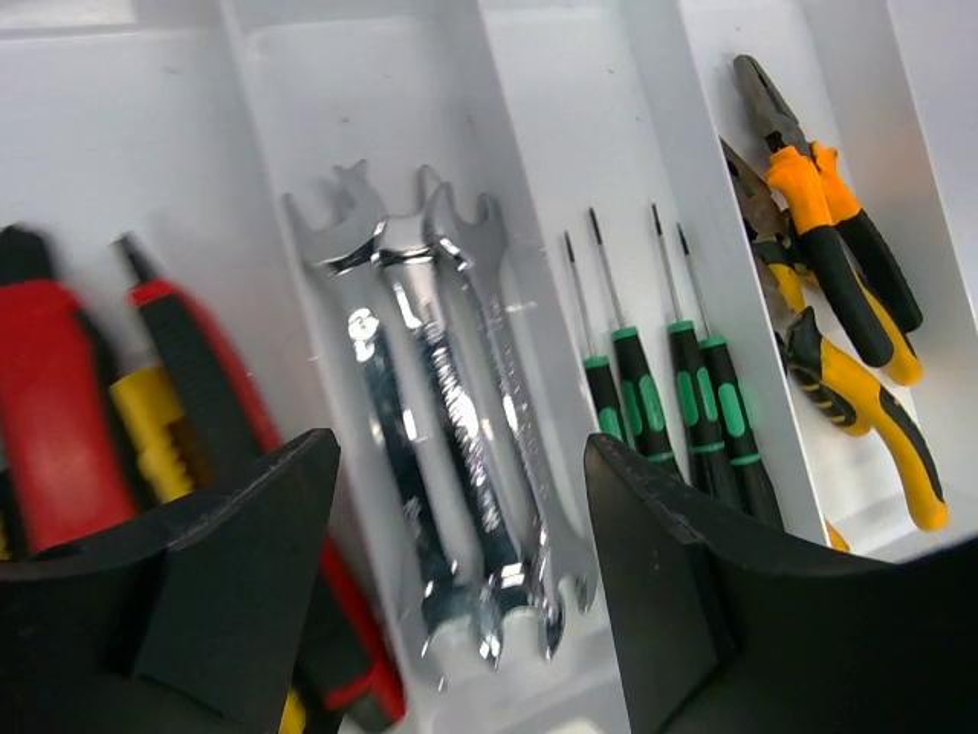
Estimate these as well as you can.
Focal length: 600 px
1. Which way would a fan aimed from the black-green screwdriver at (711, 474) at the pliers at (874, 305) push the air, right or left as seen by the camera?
right
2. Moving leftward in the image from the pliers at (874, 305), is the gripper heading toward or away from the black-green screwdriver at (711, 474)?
toward
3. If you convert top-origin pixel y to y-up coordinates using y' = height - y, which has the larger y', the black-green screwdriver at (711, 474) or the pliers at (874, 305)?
the pliers
